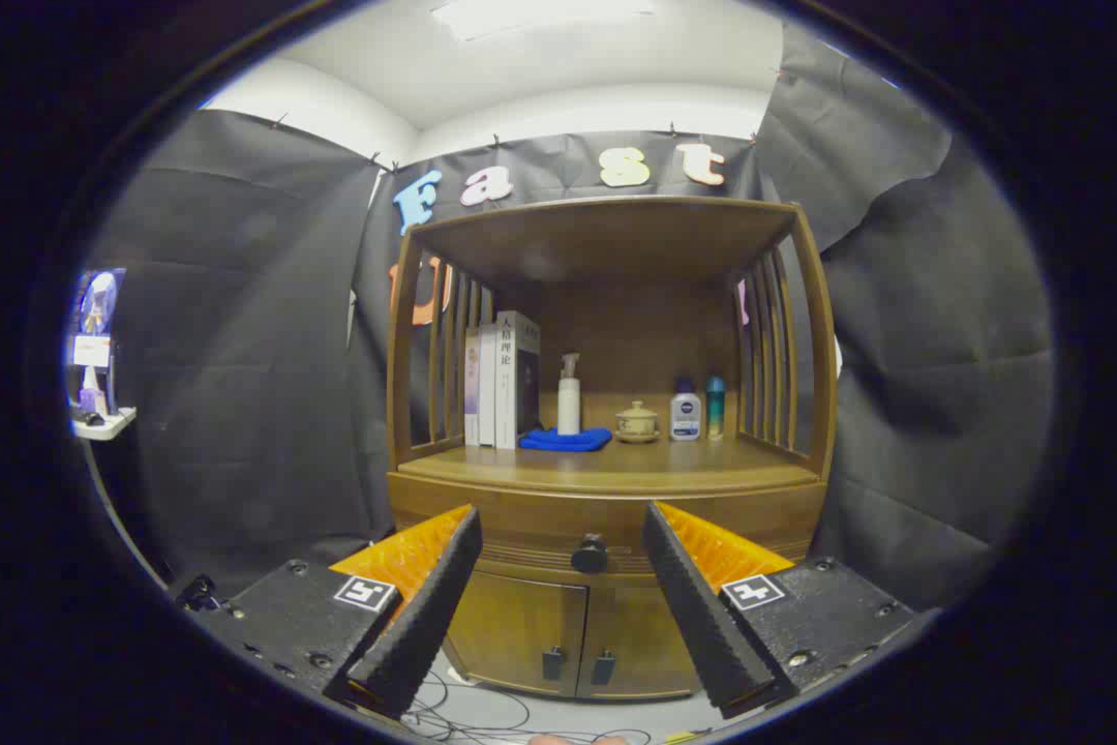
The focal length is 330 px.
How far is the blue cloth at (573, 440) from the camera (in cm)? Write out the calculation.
Real span ~ 15.1 cm
Edges: (521, 440), (608, 440)
Apparent span = 608 - 521 = 87 px
Distance from the camera = focal length * real span / apparent span = 330 * 15.1 / 87 = 57.3 cm
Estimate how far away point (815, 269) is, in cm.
29.3
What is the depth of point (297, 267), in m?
0.777
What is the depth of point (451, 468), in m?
0.407
